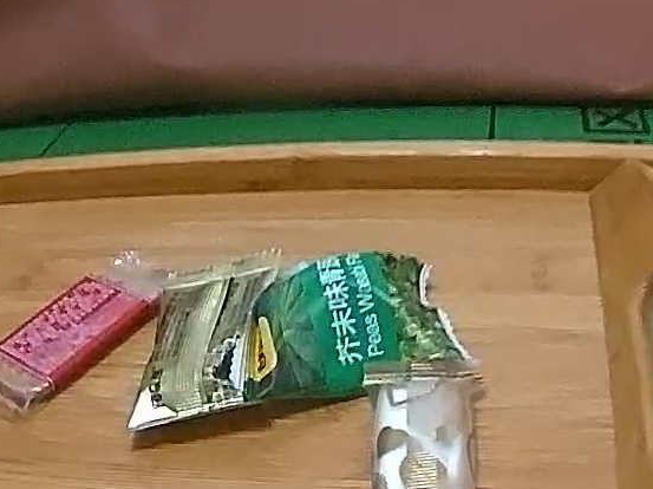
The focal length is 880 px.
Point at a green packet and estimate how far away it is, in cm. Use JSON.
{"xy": [245, 333], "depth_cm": 26.0}
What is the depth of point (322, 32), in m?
0.432
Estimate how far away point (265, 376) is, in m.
0.248
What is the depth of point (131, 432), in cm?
25.5
